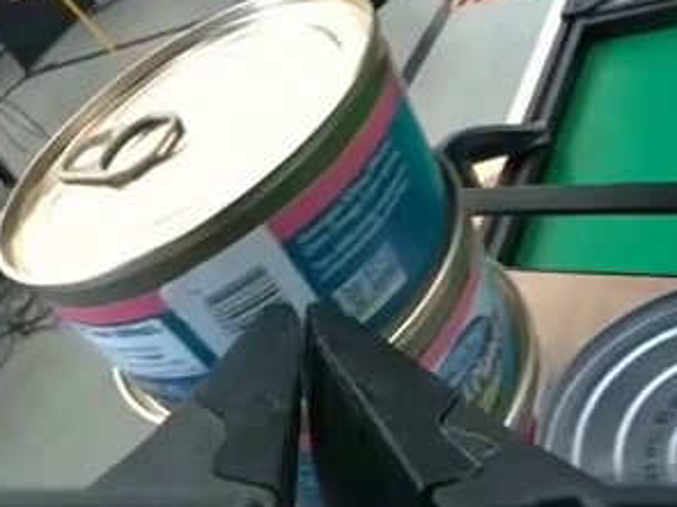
### Which is farther from the spot the photo was taken from, the point at x=375, y=342 or the point at x=469, y=1?
The point at x=469, y=1.

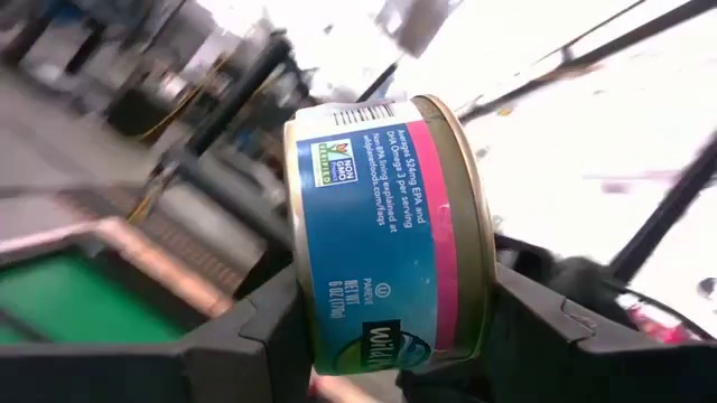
### Which is farther from the spot the photo was taken from, the point at x=308, y=41 or the point at x=499, y=271?
The point at x=308, y=41.

